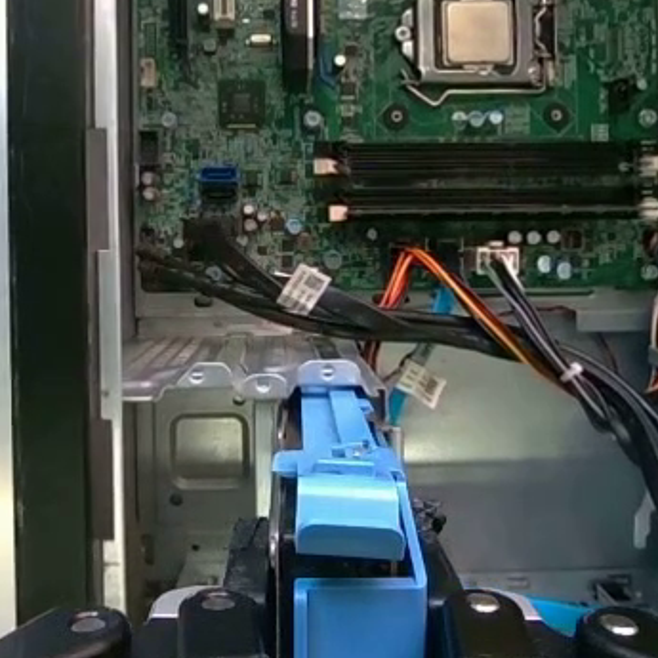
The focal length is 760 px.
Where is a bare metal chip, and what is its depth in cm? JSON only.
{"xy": [479, 23], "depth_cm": 34.8}
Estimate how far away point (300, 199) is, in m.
0.349
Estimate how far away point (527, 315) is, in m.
0.303
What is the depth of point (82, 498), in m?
0.191
